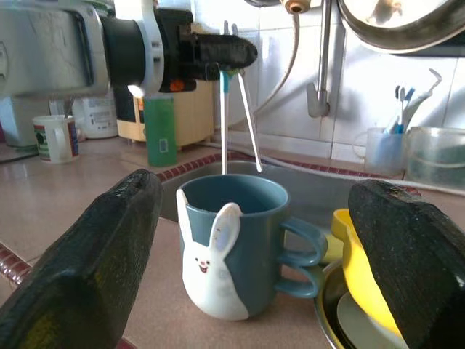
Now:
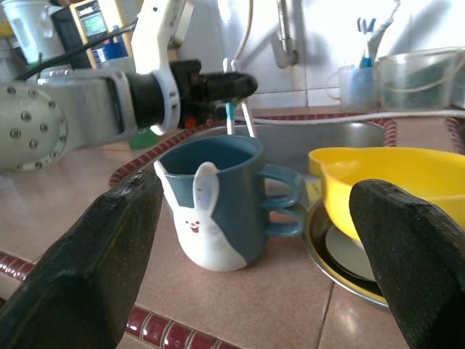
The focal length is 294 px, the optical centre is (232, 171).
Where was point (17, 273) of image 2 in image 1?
[8, 270]
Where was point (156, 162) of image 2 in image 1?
[179, 191]
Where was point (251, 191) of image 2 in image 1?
[270, 241]
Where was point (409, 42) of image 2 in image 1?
[444, 118]
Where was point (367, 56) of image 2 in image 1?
[400, 123]
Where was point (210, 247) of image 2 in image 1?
[215, 291]
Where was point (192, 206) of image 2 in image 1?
[206, 244]
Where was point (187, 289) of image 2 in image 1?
[179, 331]
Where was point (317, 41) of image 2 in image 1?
[352, 98]
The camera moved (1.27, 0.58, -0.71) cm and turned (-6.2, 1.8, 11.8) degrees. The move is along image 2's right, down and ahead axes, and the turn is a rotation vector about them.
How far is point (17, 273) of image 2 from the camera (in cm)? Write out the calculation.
In image 1: (8, 270)
Lens distortion: small
Corrected for the turn = (8, 270) rotated by (6.2, -1.8, -11.8) degrees = (24, 281)
Shift in y = 281 - 273 = 8 px, too small to triangulate
Depth ~ 29.2 cm
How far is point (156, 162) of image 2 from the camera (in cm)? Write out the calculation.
In image 1: (179, 191)
Lens distortion: small
Corrected for the turn = (179, 191) rotated by (6.2, -1.8, -11.8) degrees = (172, 171)
Shift in x = 172 - 156 = 16 px
Pixels from centre = 172 - 232 = -60 px
Depth = (focal length * move right - pixels from centre * move ahead) / shift = (294 * 1.27 - (-60) * (-0.71)) / 16 = (373.38 - 42.6) / 16 = 330.78 / 16 = 20.7 cm
